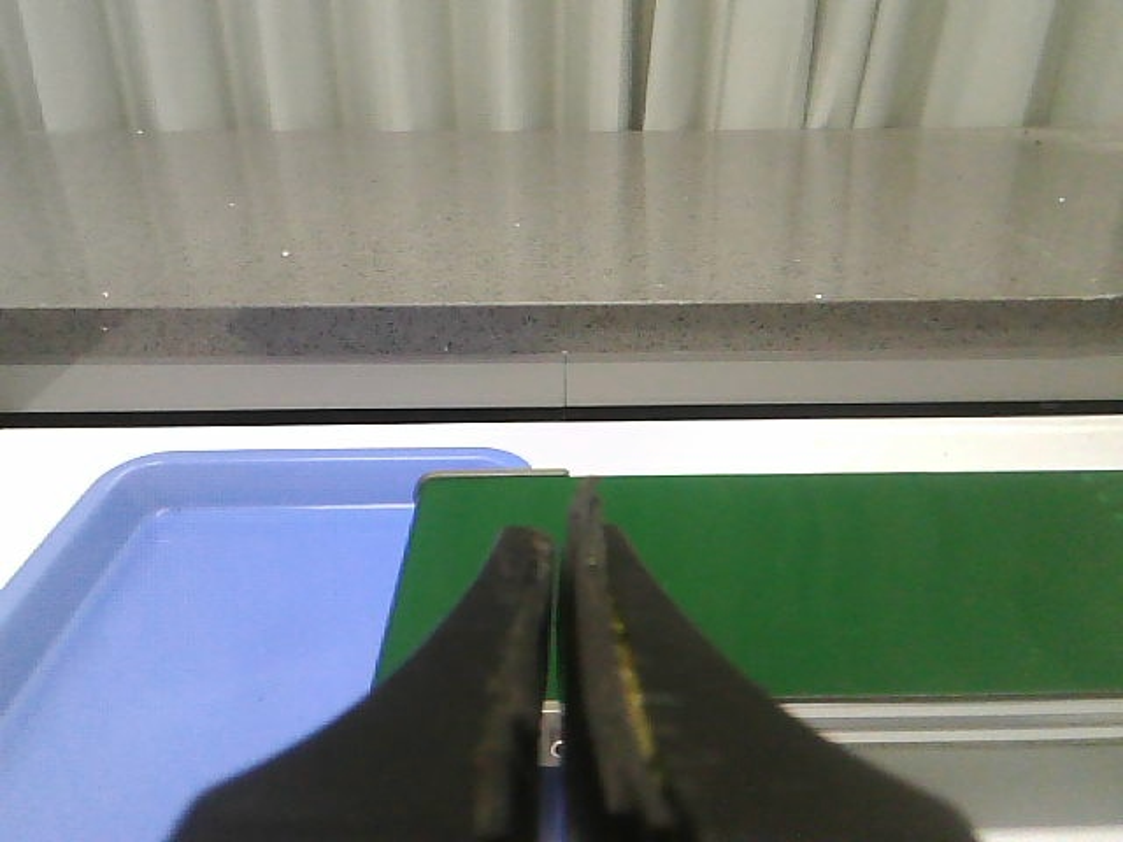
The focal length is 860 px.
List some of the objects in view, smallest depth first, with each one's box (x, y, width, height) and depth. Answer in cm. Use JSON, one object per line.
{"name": "green rectangular board", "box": [379, 472, 744, 228], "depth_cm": 37.1}
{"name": "blue plastic tray", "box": [0, 449, 526, 393], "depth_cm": 45.6}

